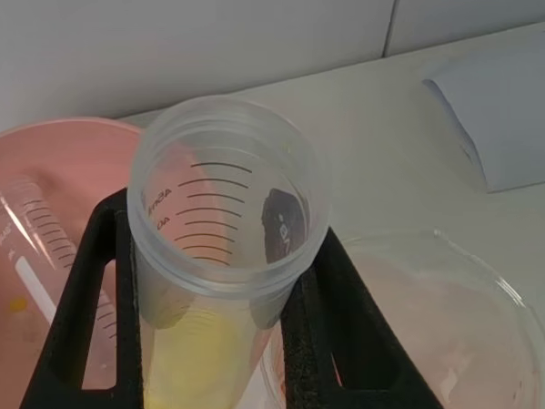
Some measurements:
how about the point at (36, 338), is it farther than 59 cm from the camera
No.
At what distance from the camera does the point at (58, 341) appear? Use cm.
8 cm.
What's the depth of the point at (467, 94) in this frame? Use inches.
15 in.
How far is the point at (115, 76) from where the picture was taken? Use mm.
340 mm.
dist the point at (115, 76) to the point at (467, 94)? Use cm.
21 cm.
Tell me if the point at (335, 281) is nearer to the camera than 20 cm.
Yes.
